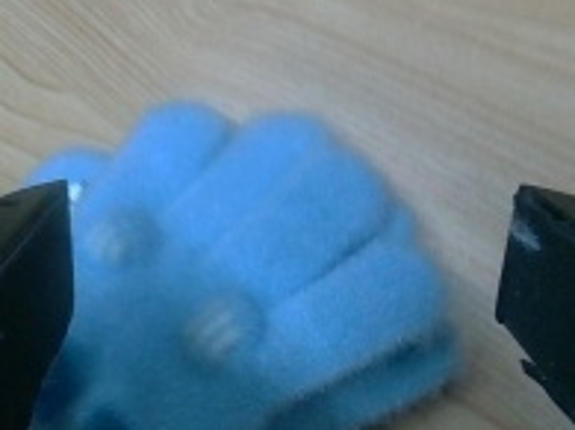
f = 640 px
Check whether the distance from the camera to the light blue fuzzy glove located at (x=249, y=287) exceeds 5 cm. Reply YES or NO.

YES.

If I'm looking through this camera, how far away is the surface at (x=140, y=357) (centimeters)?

About 10.7 cm.

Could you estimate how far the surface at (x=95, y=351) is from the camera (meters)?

About 0.099 m.

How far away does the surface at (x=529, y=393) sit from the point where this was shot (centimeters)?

About 12.0 cm.

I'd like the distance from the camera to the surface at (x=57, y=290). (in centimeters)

About 8.8 cm.

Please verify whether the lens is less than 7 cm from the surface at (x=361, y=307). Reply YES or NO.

NO.

